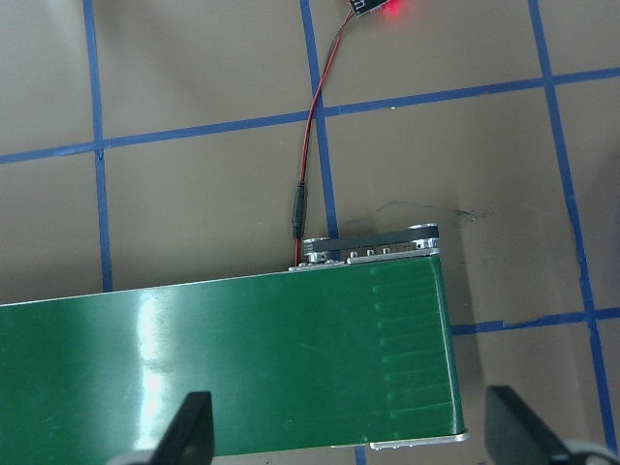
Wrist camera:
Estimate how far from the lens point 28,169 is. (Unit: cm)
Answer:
Close to 49.2 cm.
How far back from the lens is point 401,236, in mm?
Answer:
I'd estimate 396 mm.
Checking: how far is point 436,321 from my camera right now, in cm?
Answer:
Somewhere near 38.4 cm.
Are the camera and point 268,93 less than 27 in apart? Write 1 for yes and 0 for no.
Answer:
1
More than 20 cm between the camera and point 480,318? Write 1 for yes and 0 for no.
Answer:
1
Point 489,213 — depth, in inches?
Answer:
Point 489,213 sits about 17.8 in away.
